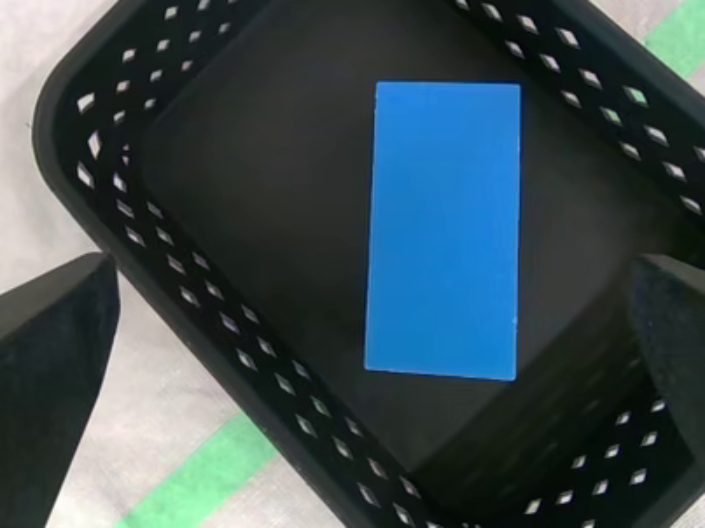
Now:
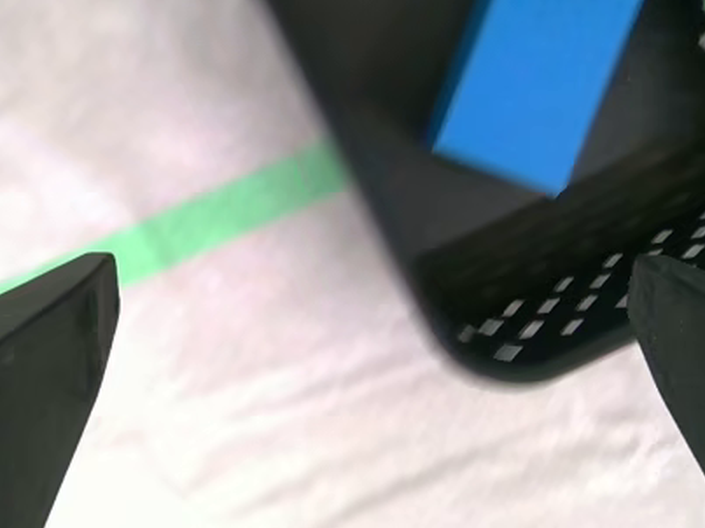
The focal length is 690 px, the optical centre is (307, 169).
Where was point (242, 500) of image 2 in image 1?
out of view
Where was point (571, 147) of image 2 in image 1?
[507, 324]
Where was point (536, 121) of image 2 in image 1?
[459, 307]
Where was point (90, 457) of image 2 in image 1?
out of view
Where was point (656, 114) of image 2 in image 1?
[613, 238]
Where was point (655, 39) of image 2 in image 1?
[578, 162]
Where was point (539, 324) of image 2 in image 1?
out of view
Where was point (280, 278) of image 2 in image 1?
out of view
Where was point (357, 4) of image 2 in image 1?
[269, 227]
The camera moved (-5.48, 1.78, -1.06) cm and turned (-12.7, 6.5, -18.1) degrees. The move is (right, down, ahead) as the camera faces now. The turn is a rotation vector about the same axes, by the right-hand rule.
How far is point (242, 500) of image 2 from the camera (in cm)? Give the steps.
Match in image 1: out of view, so can't triangulate
Depth ≈ 25.7 cm
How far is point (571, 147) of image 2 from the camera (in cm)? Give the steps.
Match in image 1: (507, 324)
Lens distortion: small
Without the rotation = (507, 324) rotated by (12.7, -6.5, 18.1) degrees = (389, 208)
Disparity in x = 389 − 571 = -182 px
Pixels from centre = 389 − 307 = 82 px
Depth = (focal length × move right − pixels from centre × move ahead) / disparity = (690 × (-5.48) − 82 × (-1.06)) / (-182) = (-3781.2 − (-86.92)) / (-182) = -3694.28 / (-182) = 20.3 cm
